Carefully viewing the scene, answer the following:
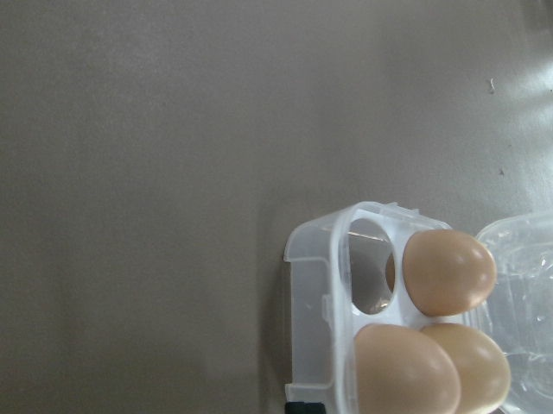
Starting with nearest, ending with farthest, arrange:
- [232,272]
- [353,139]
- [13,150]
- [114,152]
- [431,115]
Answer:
1. [13,150]
2. [114,152]
3. [232,272]
4. [353,139]
5. [431,115]

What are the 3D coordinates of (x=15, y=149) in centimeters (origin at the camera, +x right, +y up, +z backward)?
(-8.3, 1.9, -12.8)

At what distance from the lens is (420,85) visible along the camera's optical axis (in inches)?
12.79

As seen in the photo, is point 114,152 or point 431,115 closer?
point 114,152

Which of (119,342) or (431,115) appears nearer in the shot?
(119,342)

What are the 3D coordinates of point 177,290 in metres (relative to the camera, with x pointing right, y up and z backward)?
(-0.038, -0.031, -0.153)

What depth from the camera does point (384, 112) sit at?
0.279m

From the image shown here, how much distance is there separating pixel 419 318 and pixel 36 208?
0.171m

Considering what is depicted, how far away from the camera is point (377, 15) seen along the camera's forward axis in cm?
30.3

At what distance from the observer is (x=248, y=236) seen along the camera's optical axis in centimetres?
18.1

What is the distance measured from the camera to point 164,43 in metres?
0.173

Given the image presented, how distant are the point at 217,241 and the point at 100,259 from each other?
4.8 centimetres

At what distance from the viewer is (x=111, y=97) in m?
0.153

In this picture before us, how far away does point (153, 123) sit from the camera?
162mm

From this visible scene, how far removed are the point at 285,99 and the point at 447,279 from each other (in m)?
0.122

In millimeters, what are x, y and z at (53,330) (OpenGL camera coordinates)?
(-69, -38, -124)

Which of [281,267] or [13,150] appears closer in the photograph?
[13,150]

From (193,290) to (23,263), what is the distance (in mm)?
59

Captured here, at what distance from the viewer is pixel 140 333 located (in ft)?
0.463

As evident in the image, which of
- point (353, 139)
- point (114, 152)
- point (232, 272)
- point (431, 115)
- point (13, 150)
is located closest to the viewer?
point (13, 150)

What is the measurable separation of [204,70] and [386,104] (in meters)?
0.149

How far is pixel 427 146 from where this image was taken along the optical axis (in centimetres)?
31.1

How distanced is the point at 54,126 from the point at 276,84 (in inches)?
4.50
